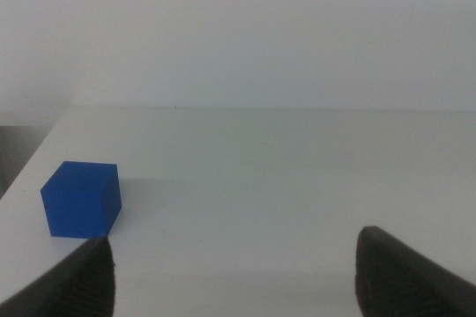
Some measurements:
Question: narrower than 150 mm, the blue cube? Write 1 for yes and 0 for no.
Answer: 1

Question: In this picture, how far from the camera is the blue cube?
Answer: 344 mm.

